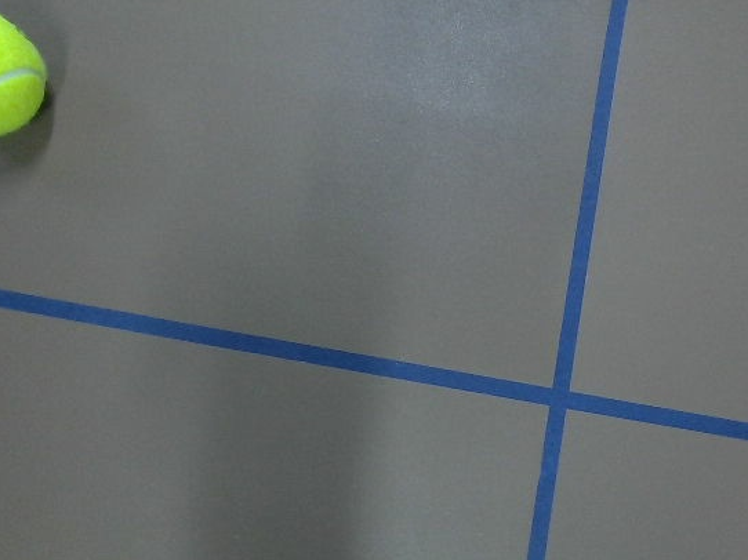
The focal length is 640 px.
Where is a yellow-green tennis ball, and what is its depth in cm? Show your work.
Position in the image: (17, 68)
Edges: (17, 28), (17, 128)
Size in the image = 128 − 28 = 100 px
Actual size ≈ 5.2 cm
Depth = focal length × actual size ÷ size in the image = 640 × 5.2 ÷ 100 = 33.3 cm
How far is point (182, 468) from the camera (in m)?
0.355
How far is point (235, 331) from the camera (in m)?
0.365
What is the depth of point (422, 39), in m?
0.390
